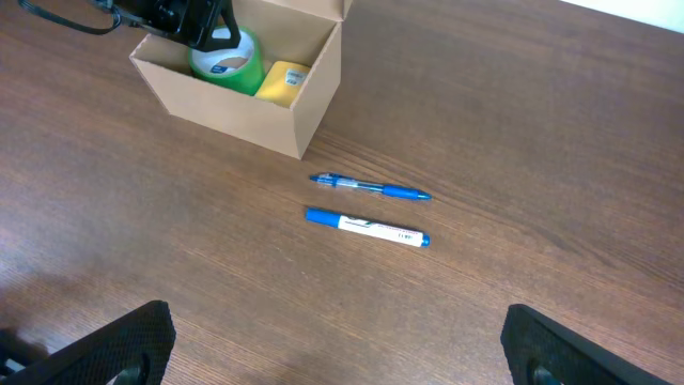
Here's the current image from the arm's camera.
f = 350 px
Q: Right or left: which way to slide the gripper toward the marker at (414, 239)?
A: right
Q: What left-right shift would put the TCP in line with the green-rimmed tape roll? Answer in centimeters. Round it. Digits only. Positive means right.
A: -17
Q: Find the depth of the marker at (414, 239). Answer in centimeters. Round it. Digits only.
A: 38
Q: tcp to the green-rimmed tape roll along the approach axis, how far
Answer in centimeters. Round it. Digits only.
A: 39
